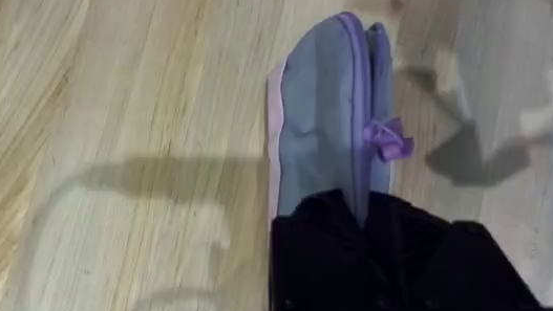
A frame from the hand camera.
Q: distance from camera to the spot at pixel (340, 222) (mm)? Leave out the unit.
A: 169
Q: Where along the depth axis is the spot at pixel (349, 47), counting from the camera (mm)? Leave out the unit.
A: 187
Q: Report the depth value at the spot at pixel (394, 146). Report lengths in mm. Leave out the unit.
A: 179
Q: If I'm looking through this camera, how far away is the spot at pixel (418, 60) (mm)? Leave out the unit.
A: 304
